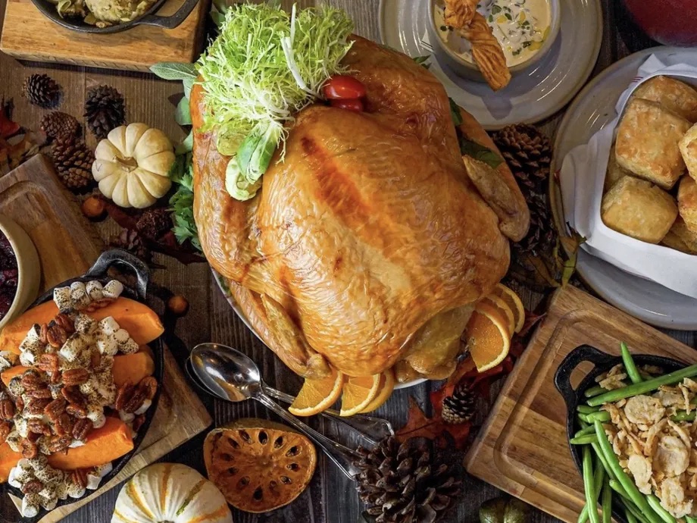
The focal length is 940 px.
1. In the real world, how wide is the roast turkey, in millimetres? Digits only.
305
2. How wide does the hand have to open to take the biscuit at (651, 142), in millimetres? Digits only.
69
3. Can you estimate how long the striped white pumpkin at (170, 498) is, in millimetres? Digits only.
104
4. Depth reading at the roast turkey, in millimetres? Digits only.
754
